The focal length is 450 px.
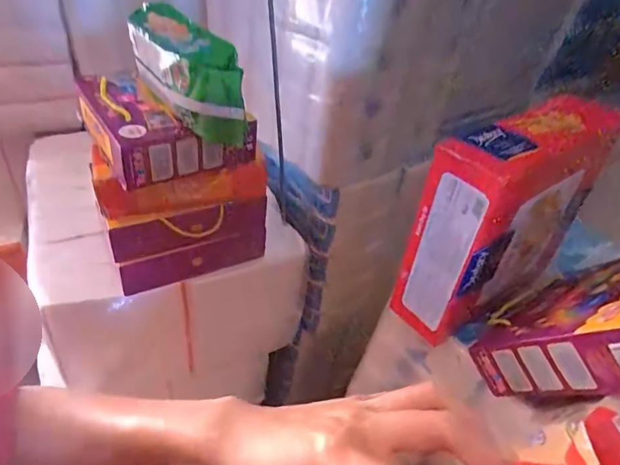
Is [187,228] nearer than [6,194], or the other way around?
[187,228]

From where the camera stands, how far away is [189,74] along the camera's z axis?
49.5cm

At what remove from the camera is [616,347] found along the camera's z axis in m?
0.443

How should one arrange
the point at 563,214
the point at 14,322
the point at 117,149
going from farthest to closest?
the point at 14,322
the point at 563,214
the point at 117,149

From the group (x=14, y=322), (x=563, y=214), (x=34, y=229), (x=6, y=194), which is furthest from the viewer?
(x=14, y=322)

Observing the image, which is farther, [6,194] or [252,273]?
[6,194]

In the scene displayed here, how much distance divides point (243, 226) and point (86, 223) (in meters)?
0.346

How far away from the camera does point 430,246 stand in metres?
0.573

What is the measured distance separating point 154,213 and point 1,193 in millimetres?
659

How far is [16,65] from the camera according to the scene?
0.780 metres

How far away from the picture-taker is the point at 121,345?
74.3 centimetres

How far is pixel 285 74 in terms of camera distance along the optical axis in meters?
0.870

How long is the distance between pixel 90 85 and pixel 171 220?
0.726 feet

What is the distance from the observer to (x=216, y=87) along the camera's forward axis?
49.6cm

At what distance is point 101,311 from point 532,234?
637 millimetres

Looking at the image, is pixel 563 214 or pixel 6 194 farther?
pixel 6 194

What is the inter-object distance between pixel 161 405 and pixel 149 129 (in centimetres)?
35.4

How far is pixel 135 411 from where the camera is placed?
0.299 m

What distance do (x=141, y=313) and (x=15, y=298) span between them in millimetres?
670

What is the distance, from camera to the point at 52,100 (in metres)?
0.862

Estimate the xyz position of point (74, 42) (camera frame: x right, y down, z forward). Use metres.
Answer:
(-0.517, -0.416, 0.957)

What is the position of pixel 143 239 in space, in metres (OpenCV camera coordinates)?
(-0.246, 0.010, 0.655)

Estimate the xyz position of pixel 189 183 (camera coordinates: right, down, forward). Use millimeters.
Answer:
(-159, -64, 586)
